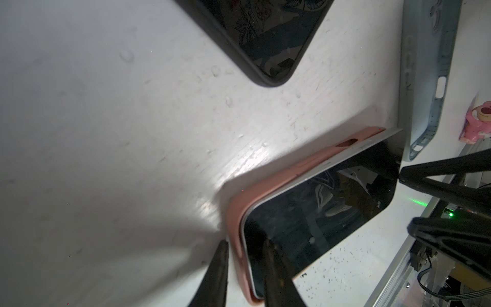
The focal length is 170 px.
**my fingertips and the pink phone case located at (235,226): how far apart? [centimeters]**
2.0

